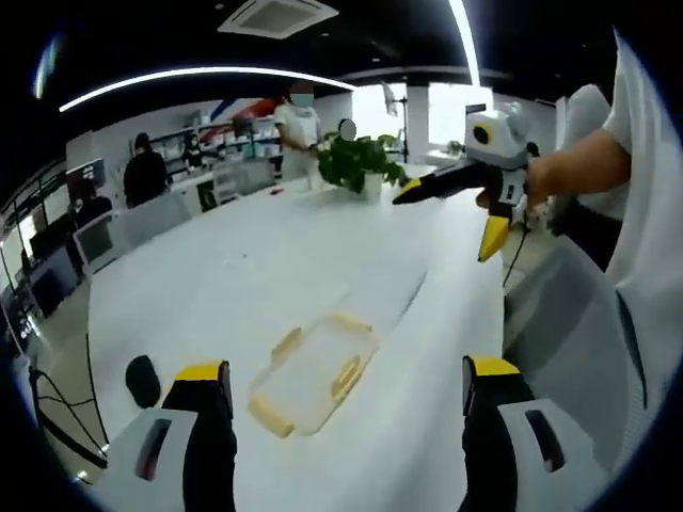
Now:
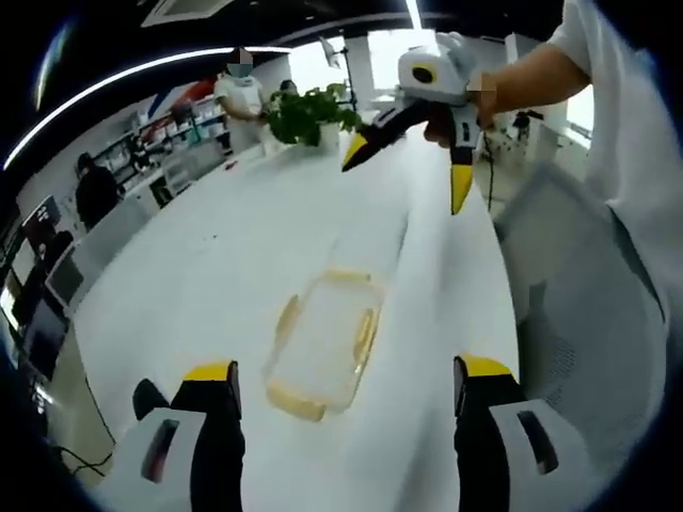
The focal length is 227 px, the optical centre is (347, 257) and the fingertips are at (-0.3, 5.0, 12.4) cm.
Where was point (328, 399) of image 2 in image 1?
[301, 422]
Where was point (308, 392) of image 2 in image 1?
[285, 412]
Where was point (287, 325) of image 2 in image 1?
[283, 352]
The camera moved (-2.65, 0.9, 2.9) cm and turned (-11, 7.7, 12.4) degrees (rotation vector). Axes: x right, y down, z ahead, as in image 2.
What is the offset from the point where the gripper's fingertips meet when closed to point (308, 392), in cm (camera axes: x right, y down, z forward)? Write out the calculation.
Same point in image 1: (285, 412)
Lens distortion: too large to triangulate
Depth ≈ 21.0 cm
Right of the camera ≈ -4.1 cm
Down from the camera ≈ 14.6 cm
From the fingertips = (right, down, depth) - fingertips = (-4.1, 14.6, 21.0) - (-0.3, 5.0, 12.4) = (-3.8, 9.6, 8.6) cm
Would closing now pinch that exact spot? no
